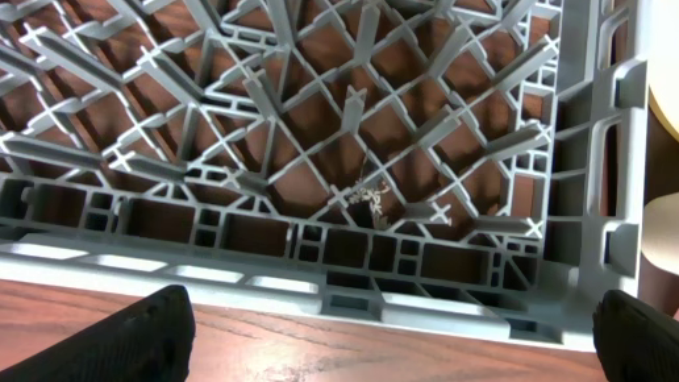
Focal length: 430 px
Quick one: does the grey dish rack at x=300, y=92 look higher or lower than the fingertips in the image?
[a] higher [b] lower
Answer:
a
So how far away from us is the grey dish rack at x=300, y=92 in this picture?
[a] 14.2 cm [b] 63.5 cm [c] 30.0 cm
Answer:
c
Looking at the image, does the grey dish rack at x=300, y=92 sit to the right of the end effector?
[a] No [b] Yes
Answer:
a
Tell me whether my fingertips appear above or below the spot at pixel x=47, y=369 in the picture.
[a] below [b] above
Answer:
b
